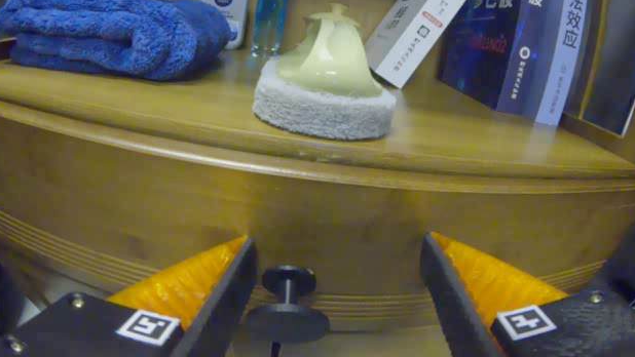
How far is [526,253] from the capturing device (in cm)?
17.2

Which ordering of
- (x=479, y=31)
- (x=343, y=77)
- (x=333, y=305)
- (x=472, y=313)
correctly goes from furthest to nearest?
(x=479, y=31), (x=333, y=305), (x=343, y=77), (x=472, y=313)

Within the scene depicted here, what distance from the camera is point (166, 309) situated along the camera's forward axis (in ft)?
0.308

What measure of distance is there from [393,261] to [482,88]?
25.8cm

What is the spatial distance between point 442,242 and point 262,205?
0.082m

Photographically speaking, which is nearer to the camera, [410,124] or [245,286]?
[245,286]

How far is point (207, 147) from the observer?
14.2cm

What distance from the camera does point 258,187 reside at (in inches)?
5.44

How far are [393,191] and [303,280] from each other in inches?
2.59

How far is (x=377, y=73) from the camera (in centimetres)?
30.4

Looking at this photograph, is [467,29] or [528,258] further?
[467,29]

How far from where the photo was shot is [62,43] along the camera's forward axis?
0.530 feet

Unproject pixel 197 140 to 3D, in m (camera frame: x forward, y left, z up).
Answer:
(0.142, 0.053, 0.018)

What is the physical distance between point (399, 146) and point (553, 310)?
11.2 cm

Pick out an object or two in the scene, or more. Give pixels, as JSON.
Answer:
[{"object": "small rigid drawer knob", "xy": [288, 308]}]

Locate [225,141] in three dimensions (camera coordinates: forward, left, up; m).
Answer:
(0.143, 0.040, 0.018)

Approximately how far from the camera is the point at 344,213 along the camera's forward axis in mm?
146

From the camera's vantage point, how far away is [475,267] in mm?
119
